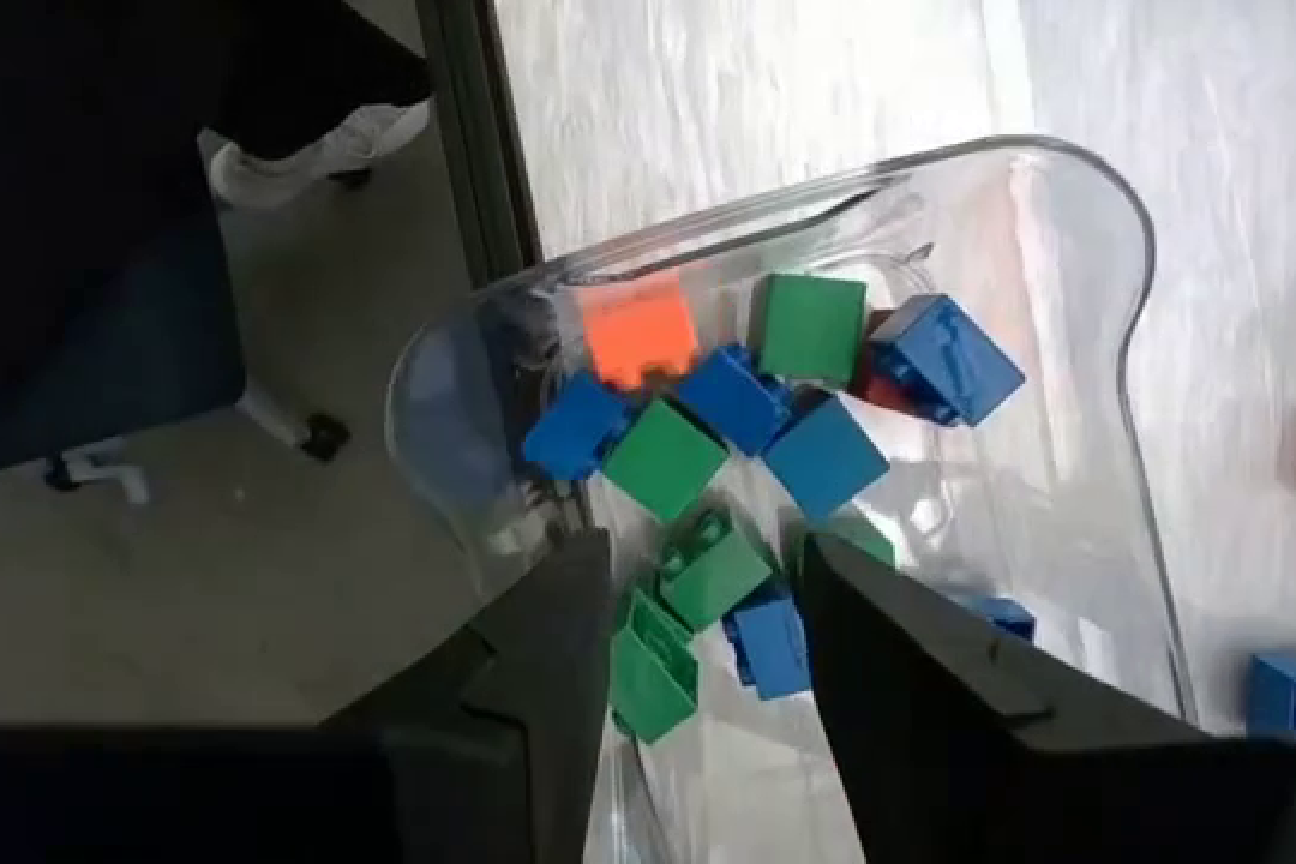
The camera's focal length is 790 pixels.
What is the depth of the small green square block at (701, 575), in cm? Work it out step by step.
Actual size ≈ 3.2 cm
Edge pixels: (668, 606), (745, 537)
Size in the image = √((745 - 668)² + (606 - 537)²) = 103 px
Distance = focal length × actual size / size in the image = 790 × 3.2 / 103 = 24.5 cm
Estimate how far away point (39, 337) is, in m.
0.529
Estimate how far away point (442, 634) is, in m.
1.115
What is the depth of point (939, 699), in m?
0.072
